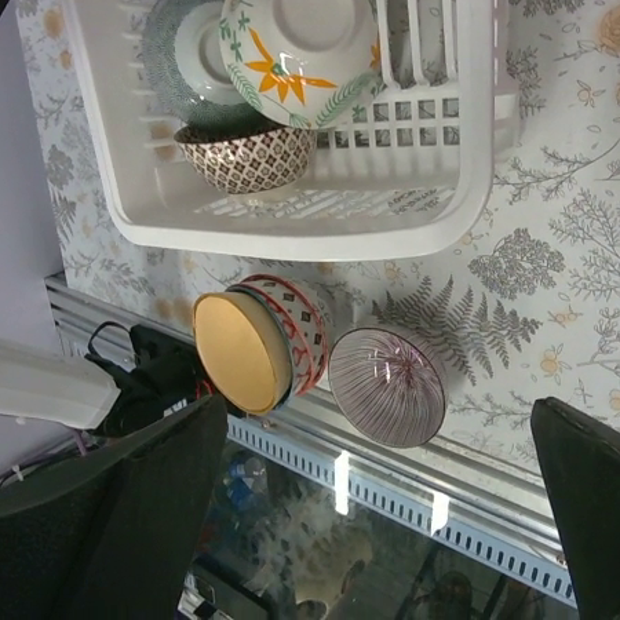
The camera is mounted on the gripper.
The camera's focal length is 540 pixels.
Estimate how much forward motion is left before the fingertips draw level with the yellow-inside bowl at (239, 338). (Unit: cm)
Close to 18.3 cm.
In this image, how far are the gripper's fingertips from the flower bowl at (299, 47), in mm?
258 mm, roughly.
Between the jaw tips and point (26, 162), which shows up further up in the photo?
Point (26, 162) is further up in the photo.
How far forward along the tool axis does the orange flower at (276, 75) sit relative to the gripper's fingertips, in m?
0.250 m or so.
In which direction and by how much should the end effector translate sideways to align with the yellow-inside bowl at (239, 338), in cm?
It comes to 11.6 cm to the left.
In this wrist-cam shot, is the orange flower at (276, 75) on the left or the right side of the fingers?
Left, no doubt.
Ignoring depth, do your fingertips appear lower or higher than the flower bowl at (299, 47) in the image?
In the image, the fingertips appear lower than the flower bowl at (299, 47).
